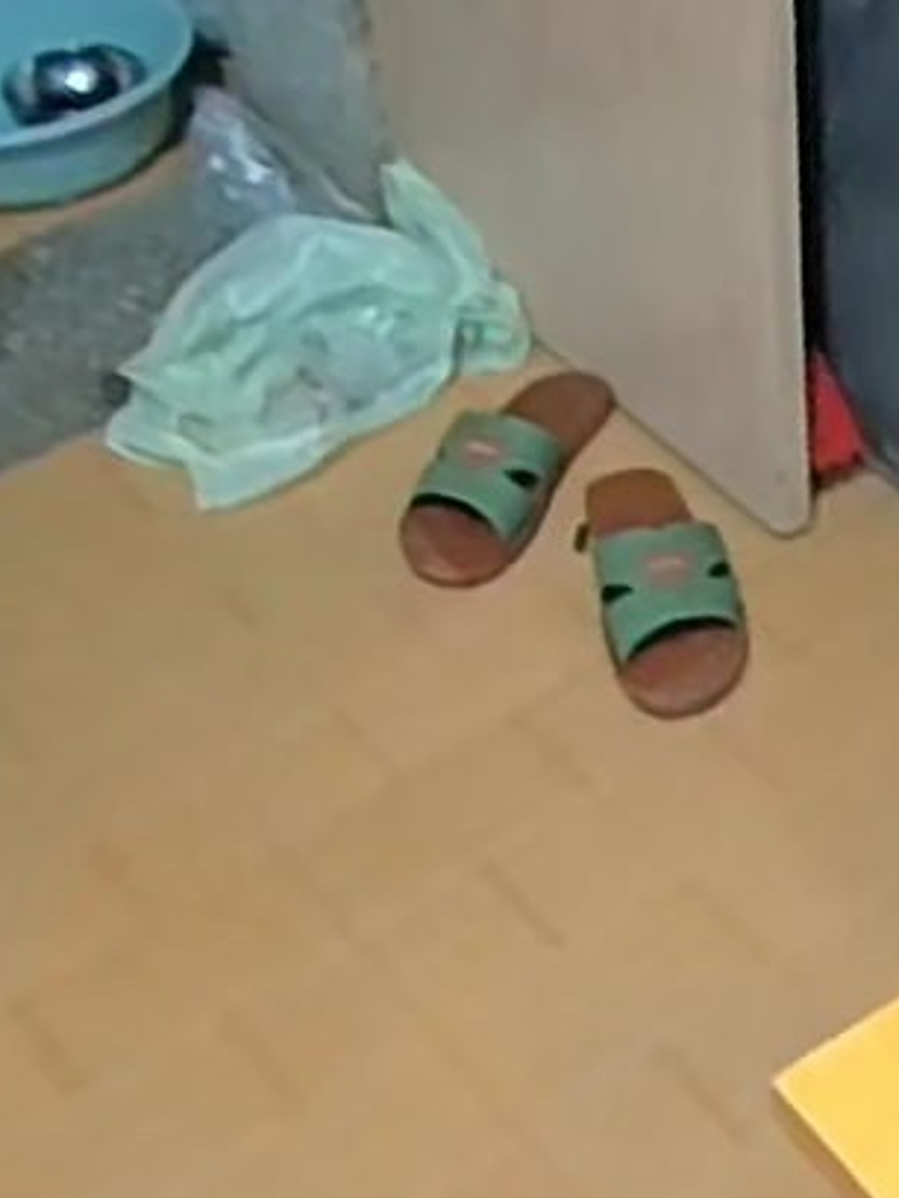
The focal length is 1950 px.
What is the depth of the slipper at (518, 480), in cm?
136.4
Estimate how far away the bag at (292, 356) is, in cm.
148.1
